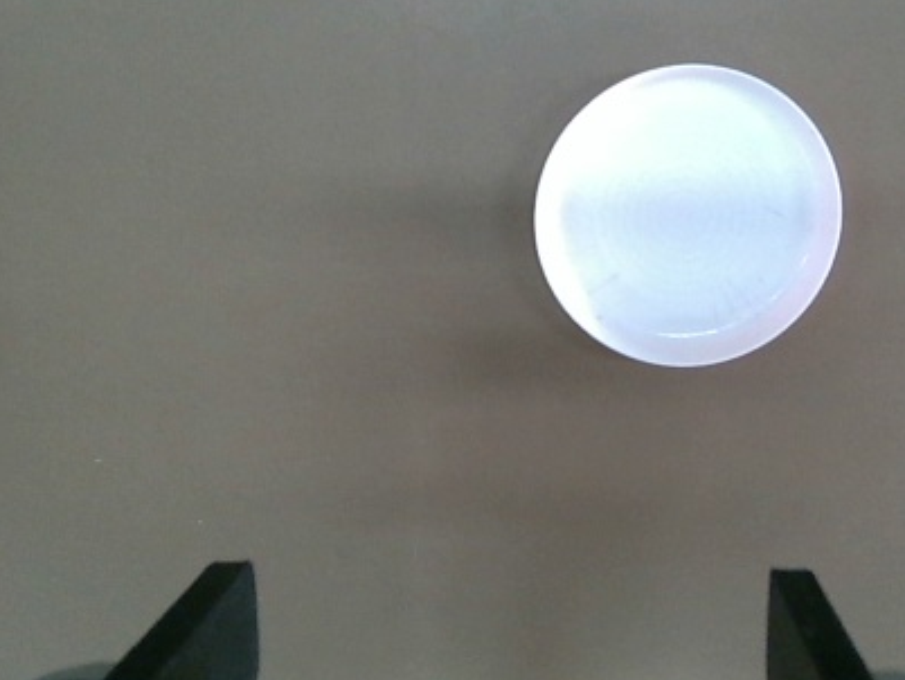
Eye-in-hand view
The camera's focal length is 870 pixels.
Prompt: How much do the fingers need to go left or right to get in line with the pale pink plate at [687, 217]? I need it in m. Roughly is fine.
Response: About 0.08 m right.

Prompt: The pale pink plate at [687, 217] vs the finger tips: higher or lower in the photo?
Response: The pale pink plate at [687, 217] is higher in the photo.

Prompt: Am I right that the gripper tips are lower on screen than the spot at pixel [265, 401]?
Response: Yes.

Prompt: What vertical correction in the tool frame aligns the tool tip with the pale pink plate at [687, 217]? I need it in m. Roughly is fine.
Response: The gripper's vertical error to the pale pink plate at [687, 217], expressed in its own frame, is 0.05 m up.

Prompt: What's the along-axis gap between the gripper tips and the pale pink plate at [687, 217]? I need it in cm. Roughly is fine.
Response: The pale pink plate at [687, 217] is 39 cm ahead.

